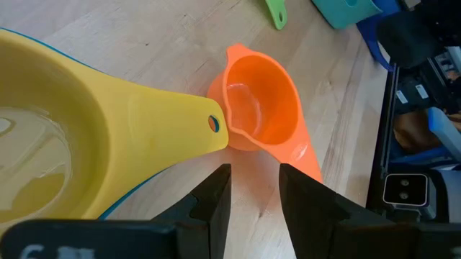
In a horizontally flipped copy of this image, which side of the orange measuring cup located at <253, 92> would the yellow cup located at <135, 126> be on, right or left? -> right
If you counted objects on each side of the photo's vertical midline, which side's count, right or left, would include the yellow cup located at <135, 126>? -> left
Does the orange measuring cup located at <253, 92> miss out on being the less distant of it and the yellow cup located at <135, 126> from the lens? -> yes
